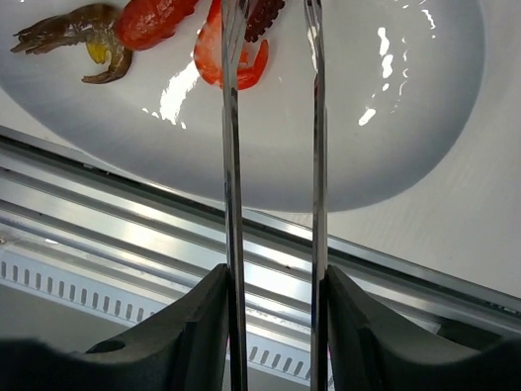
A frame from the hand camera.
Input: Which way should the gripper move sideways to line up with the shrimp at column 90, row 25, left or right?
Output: left
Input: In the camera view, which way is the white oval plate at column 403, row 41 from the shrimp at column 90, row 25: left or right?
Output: right
